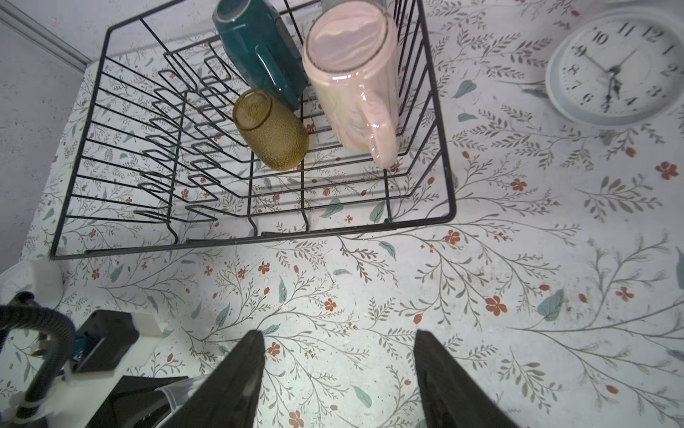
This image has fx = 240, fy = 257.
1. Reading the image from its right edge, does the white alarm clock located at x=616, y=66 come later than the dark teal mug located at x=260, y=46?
No.
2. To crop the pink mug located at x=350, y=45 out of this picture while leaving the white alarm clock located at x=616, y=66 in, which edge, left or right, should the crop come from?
Left.
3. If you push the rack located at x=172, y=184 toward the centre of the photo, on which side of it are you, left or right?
Left.
